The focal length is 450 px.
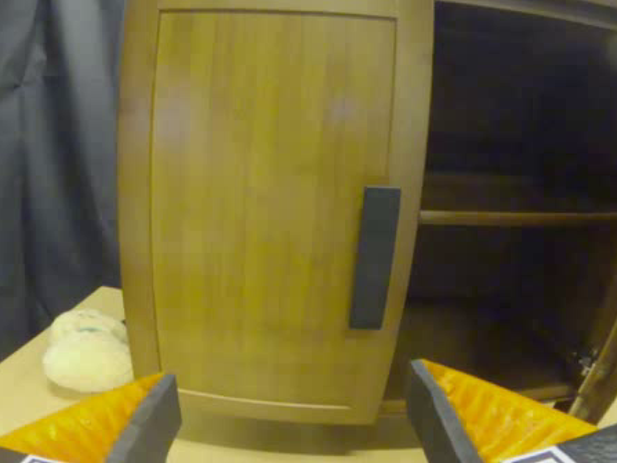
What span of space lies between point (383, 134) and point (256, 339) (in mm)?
272

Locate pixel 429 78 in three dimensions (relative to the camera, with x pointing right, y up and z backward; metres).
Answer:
(0.111, 0.150, -0.360)

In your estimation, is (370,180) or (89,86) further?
(89,86)

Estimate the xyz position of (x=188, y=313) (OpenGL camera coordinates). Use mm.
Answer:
(-125, -102, -454)

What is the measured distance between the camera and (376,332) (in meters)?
0.45

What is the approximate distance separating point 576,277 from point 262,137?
1.639 feet

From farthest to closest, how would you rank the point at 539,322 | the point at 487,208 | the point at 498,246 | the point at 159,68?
the point at 498,246
the point at 539,322
the point at 487,208
the point at 159,68

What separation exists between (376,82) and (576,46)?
0.38 meters

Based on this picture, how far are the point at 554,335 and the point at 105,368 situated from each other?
68.0 cm

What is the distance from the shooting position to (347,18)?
34.6cm

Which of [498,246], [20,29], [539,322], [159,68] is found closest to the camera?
[159,68]

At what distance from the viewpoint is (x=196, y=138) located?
1.262 feet

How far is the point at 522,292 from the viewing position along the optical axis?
75.0 cm

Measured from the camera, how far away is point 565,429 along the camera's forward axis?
10.2 cm

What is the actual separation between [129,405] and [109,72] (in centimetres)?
120.4

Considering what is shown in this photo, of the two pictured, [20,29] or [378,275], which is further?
[20,29]

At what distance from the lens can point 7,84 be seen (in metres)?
0.99

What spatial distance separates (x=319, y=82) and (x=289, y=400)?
1.317 feet

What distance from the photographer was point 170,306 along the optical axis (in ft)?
1.48

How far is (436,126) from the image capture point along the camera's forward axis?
29.02 inches

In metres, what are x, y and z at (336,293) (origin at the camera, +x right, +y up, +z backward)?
(0.028, -0.071, -0.438)

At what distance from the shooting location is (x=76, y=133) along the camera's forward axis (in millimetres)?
1106

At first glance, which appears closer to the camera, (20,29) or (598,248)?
(598,248)
